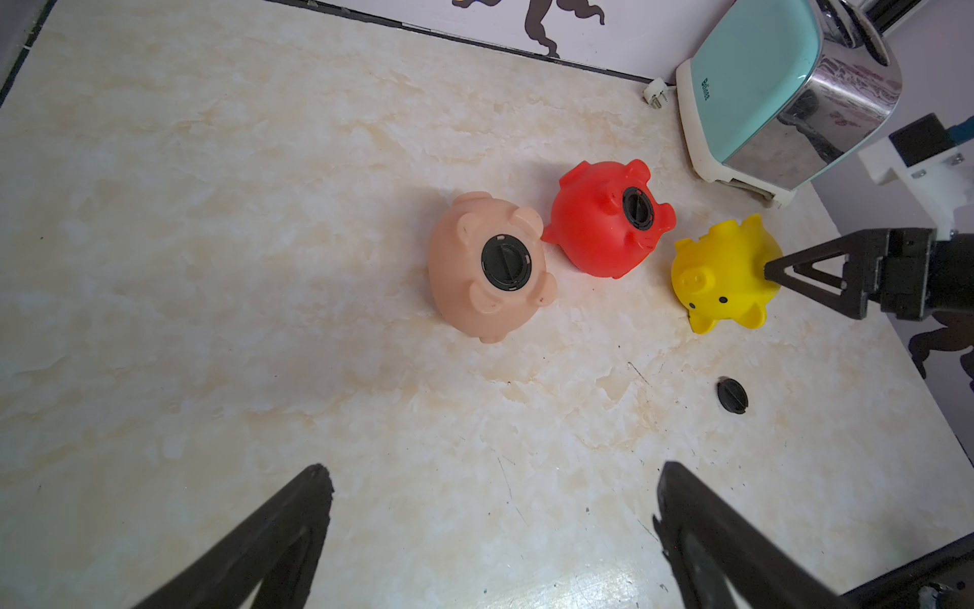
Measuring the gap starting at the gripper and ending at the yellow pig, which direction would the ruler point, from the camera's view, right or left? Right
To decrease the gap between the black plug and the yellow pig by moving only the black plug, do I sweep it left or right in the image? Right
